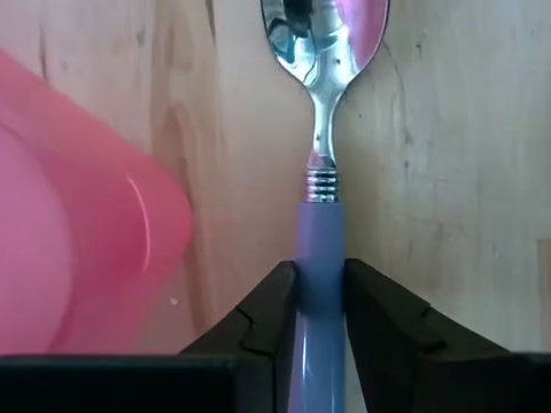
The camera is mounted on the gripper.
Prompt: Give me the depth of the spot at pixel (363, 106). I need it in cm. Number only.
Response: 10.1

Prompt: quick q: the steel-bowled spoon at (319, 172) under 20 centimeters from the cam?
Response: yep

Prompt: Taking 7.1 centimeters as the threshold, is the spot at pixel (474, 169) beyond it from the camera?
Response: yep

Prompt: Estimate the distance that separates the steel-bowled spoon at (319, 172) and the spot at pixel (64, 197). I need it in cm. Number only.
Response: 7.4

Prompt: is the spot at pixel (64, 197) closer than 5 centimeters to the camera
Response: nope

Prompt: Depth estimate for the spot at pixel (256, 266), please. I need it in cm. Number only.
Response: 10.8

